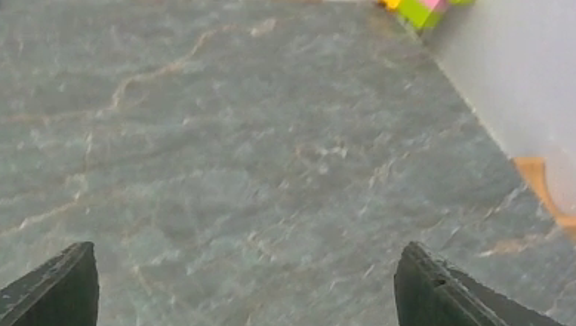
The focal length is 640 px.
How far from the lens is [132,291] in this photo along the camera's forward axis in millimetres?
324

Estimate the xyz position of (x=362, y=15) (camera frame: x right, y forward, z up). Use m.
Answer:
(0.068, 0.608, 0.137)

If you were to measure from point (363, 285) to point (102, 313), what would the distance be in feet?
0.46

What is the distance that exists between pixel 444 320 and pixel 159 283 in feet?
0.79

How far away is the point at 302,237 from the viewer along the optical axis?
37.4 centimetres

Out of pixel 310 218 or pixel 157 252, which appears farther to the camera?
pixel 310 218

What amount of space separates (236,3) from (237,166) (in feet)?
0.75

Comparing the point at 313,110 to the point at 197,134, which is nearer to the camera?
the point at 197,134

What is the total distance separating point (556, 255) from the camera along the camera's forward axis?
1.309ft

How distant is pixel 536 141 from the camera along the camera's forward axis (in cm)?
51.6

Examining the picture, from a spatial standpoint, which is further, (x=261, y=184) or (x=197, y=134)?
(x=197, y=134)

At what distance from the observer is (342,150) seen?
1.462ft

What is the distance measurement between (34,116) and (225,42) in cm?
17.6

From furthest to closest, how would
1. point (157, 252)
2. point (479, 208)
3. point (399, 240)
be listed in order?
point (479, 208) → point (399, 240) → point (157, 252)

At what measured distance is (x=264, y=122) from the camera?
45.5 centimetres

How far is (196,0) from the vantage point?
57.8 cm

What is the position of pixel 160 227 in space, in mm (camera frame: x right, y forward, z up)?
(-73, 362, -37)

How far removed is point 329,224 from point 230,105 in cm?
12.8

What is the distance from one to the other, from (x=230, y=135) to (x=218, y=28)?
0.478 feet

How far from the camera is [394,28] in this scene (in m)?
0.60

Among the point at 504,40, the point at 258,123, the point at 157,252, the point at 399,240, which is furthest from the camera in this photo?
the point at 504,40

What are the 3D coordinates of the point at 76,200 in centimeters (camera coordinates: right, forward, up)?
(-12.4, 36.7, -2.2)

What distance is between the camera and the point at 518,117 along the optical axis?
534 mm
